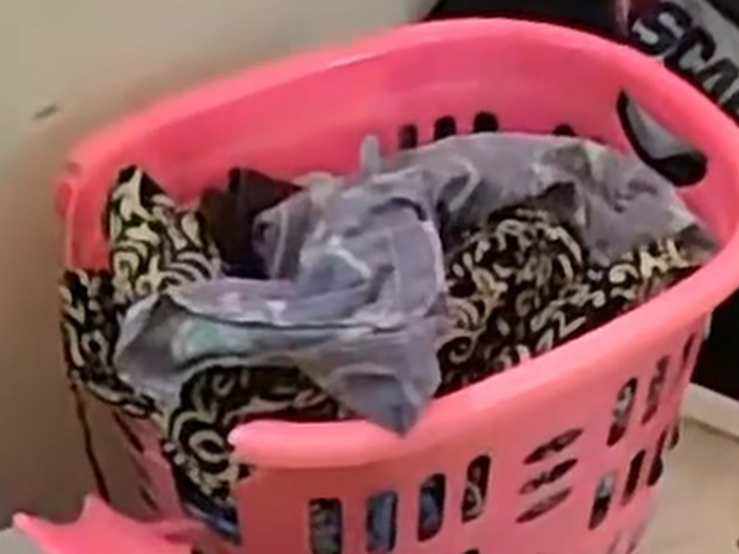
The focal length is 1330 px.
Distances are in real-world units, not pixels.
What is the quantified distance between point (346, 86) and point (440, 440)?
1.089 ft

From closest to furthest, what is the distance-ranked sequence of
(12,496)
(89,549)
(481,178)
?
(89,549), (481,178), (12,496)

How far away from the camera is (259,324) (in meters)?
0.665

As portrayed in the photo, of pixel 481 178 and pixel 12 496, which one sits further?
pixel 12 496

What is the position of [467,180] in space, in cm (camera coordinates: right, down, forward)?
(5.7, -5.6, 77.7)

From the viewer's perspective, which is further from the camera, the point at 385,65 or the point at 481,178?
the point at 385,65

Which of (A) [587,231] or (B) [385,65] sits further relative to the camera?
(B) [385,65]

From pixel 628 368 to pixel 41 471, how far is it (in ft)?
1.601

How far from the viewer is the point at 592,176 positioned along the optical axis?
904mm

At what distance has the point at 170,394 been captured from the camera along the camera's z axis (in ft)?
2.358

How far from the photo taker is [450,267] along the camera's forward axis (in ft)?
2.577

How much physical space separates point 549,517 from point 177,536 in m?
0.255

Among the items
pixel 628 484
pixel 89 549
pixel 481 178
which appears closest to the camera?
pixel 89 549

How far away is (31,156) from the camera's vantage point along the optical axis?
3.163 feet

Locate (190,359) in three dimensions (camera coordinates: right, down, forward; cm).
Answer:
(-8.9, 4.2, 68.9)

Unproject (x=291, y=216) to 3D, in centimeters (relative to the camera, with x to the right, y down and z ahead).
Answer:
(-5.0, -4.0, 90.3)

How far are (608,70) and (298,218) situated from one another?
0.259 metres

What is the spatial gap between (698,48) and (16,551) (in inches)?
28.79

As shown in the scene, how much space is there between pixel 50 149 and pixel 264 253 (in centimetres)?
16.9

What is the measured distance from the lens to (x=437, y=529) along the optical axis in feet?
2.634

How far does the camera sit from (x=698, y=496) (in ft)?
3.866

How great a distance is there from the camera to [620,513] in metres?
0.937

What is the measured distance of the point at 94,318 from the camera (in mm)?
779
